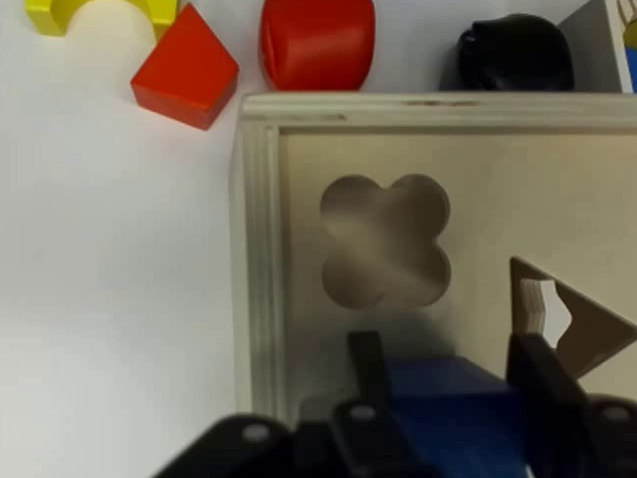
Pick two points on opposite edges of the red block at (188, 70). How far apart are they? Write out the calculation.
Physical size ~ 3.5 cm
Endpoints: (155, 47), (228, 99)
Size in pixels = sqrt((228 - 155)**2 + (99 - 47)**2) = 90 px
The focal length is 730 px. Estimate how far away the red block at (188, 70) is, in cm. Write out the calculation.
Depth = focal length * physical size / size in pixels = 730 * 3.5 / 90 = 28.4 cm
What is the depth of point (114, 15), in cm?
32.4
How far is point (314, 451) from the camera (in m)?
0.125
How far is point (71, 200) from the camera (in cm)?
32.2
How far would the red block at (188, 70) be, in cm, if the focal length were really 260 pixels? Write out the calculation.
Depth = focal length * physical size / size in pixels = 260 * 3.5 / 90 = 10.1 cm
